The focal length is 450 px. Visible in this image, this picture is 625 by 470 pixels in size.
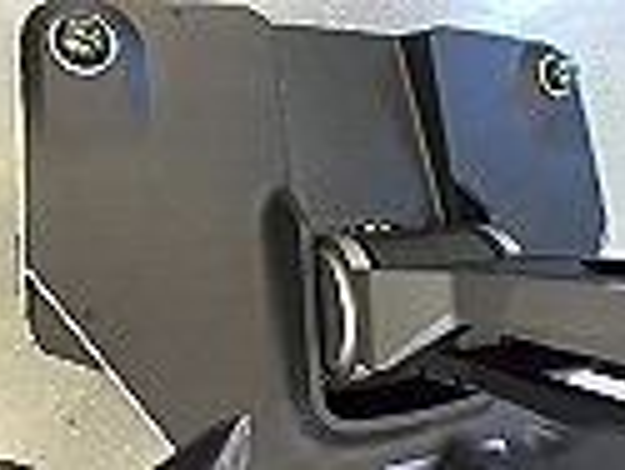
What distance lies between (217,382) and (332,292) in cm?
13.0

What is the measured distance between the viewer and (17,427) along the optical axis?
62.9 centimetres

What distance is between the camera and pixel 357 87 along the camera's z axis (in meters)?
0.530

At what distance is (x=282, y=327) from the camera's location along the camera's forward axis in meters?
0.411

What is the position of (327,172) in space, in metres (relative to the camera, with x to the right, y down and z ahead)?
(0.016, -0.068, 0.490)

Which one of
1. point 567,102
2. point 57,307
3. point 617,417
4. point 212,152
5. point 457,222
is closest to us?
point 617,417

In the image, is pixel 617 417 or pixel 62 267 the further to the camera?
pixel 62 267

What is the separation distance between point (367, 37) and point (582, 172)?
32.2 centimetres

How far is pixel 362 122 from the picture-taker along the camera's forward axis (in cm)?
52.0

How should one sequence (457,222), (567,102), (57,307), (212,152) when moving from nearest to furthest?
1. (57,307)
2. (212,152)
3. (457,222)
4. (567,102)

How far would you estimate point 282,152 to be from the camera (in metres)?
0.444

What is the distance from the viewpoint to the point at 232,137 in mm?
430

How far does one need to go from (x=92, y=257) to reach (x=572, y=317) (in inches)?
13.91

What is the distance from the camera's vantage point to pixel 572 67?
0.561m

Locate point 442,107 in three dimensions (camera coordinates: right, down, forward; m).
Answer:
(0.148, -0.146, 0.519)

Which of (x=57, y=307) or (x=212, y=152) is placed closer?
(x=57, y=307)

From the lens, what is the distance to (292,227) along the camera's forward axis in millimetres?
409

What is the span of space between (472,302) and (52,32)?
39.4 centimetres

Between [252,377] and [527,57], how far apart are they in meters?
0.502

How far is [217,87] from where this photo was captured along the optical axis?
434 millimetres

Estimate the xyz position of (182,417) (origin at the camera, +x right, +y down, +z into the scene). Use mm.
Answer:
(-110, 155, 383)

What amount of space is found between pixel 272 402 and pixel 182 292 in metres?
0.125

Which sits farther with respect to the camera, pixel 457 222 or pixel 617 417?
pixel 457 222
